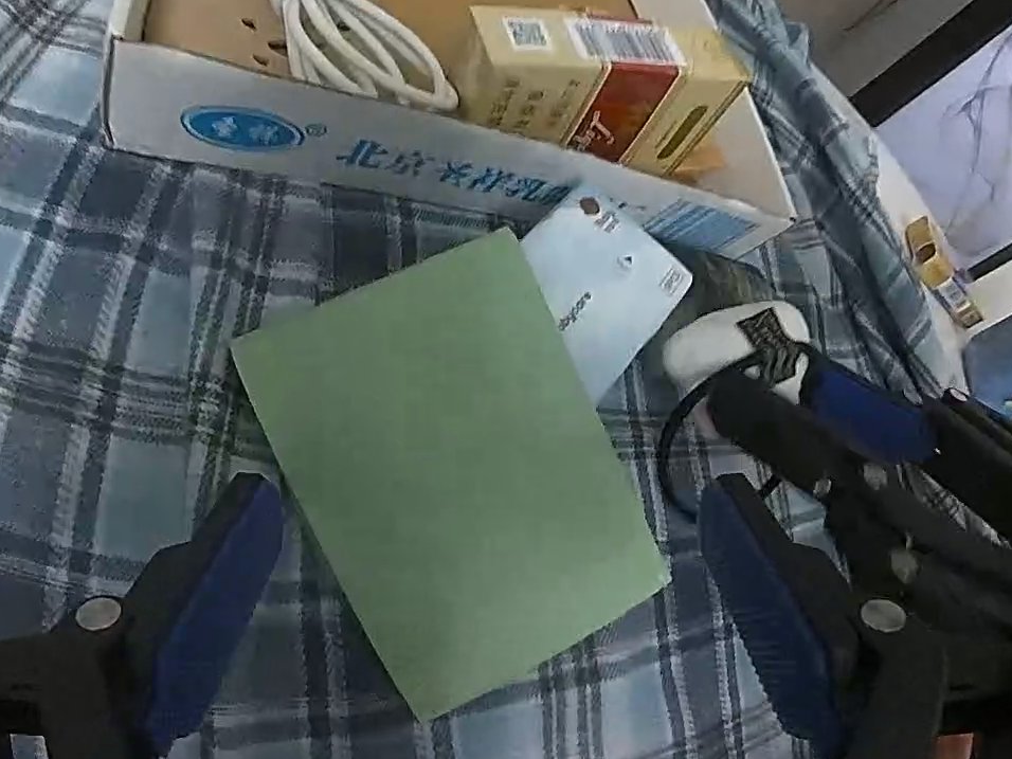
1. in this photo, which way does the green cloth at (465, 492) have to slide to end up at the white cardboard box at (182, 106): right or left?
left
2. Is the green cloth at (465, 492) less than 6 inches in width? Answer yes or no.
yes
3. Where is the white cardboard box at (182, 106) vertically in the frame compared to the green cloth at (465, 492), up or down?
up
